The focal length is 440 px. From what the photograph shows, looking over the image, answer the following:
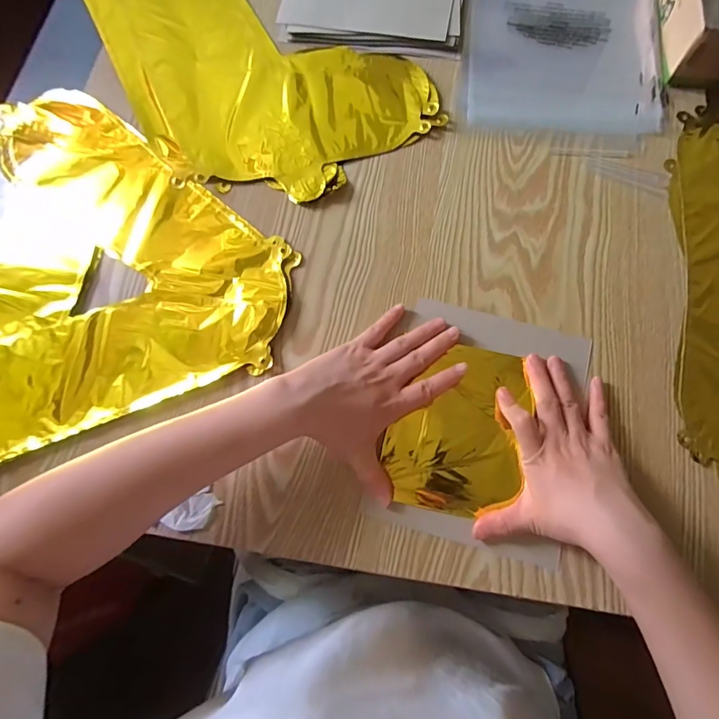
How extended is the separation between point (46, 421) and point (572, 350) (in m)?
0.471

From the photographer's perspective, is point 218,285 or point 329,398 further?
point 218,285

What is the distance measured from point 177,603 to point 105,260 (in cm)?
61.8

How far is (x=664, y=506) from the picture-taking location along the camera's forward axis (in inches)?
13.79

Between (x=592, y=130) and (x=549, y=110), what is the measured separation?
0.167ft

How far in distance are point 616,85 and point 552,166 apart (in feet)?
0.418

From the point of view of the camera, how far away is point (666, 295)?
379 millimetres

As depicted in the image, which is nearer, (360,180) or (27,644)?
(27,644)

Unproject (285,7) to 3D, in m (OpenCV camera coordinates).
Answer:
(-0.085, -0.411, 0.490)

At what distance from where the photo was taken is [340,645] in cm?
30.6

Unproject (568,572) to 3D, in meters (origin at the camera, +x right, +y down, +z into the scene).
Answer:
(0.168, 0.167, 0.354)

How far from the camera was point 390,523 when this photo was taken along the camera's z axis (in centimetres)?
37.9

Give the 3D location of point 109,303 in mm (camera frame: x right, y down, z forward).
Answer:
(-233, -58, 454)

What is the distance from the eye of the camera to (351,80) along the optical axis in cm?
46.7

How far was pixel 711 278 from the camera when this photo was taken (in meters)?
0.375

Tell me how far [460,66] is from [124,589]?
0.888m

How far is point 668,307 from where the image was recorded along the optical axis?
1.230ft

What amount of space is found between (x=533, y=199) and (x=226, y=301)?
317mm

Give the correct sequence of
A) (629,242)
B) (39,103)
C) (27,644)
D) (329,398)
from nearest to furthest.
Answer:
(27,644) < (329,398) < (629,242) < (39,103)

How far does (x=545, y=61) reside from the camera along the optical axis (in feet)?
1.449

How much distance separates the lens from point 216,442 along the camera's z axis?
32.8 centimetres

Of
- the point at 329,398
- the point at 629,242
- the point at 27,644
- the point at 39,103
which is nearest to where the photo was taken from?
the point at 27,644
